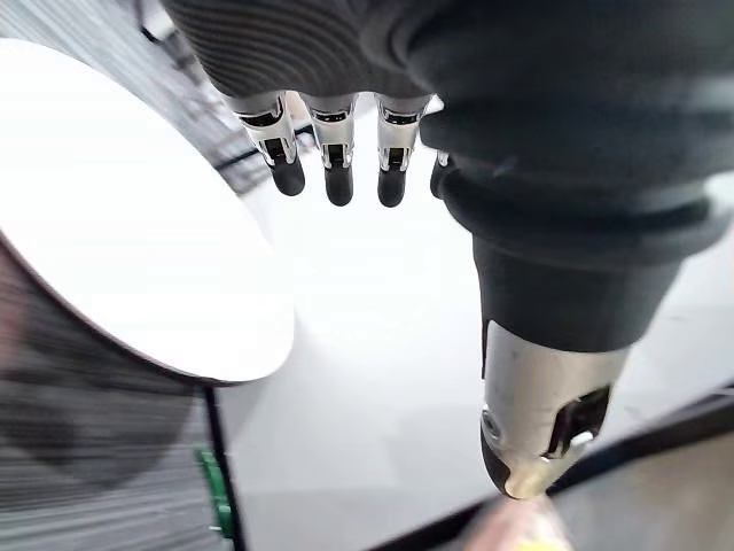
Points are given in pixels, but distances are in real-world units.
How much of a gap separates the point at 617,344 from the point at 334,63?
0.275 ft

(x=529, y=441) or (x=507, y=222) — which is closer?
(x=507, y=222)

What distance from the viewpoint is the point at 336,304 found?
831 mm

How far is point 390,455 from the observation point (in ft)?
2.20

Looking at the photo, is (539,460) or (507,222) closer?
(507,222)

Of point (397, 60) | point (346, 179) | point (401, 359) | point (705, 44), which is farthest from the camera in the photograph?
point (401, 359)

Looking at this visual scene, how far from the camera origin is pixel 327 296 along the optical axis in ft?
2.79

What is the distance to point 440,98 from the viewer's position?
0.06 m

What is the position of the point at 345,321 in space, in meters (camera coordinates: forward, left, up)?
(0.804, 0.072, -0.083)

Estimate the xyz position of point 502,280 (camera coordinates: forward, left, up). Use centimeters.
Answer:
(6.9, -2.5, 0.1)

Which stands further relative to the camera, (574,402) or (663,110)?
(574,402)

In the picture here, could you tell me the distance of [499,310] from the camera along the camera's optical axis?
0.07 metres

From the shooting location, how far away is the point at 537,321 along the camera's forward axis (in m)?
0.07

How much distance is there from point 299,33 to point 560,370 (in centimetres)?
8.6

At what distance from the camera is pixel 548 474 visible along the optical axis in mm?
89

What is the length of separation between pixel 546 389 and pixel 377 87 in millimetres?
83

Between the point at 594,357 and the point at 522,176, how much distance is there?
3.9 centimetres

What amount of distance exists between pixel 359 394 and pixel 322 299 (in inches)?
9.79

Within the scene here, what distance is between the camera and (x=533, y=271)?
6.4 cm

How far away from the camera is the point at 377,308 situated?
79.6 centimetres

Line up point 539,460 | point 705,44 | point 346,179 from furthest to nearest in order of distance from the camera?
point 346,179, point 539,460, point 705,44

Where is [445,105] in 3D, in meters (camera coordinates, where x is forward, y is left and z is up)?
(0.064, -0.013, 0.033)

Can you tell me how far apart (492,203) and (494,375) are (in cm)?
4.2
